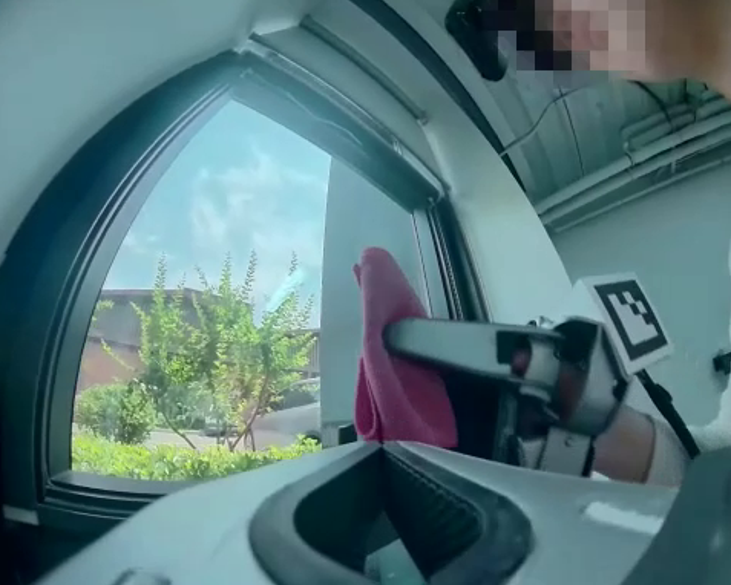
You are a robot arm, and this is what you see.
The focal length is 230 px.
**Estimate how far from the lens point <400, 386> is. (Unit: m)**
About 0.131 meters.

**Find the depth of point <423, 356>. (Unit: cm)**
Estimated at 12.9 centimeters.

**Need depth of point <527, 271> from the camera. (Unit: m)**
It's roughly 0.530 meters from the lens.

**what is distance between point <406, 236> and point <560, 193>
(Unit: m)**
Approximately 1.619 meters.

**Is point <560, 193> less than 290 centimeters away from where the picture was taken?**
Yes

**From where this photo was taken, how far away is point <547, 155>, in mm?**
I'd estimate 1506 millimeters.

